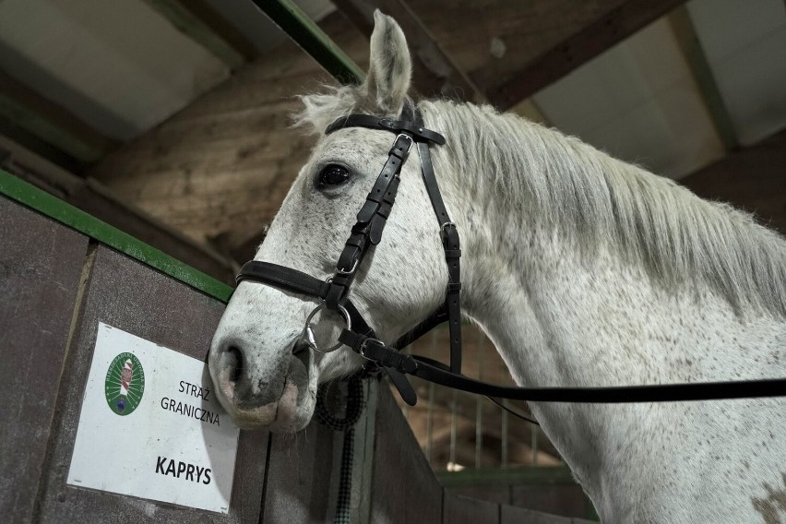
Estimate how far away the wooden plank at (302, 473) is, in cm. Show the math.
Opposite edges: (314, 421), (314, 523)
Actual span ≈ 26.5 cm
Span in pixels = 523 − 421 = 102 px
Focal length ≈ 690 px
Distance from the camera = focal length × actual span / span in pixels = 690 × 26.5 / 102 = 179.3 cm
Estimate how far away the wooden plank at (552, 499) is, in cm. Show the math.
Opposite edges: (510, 495), (590, 504)
Actual span ≈ 41.4 cm
Span in pixels = √((590 − 510)² + (504 − 495)²) = 81 px
Distance from the camera = focal length × actual span / span in pixels = 690 × 41.4 / 81 = 352.7 cm
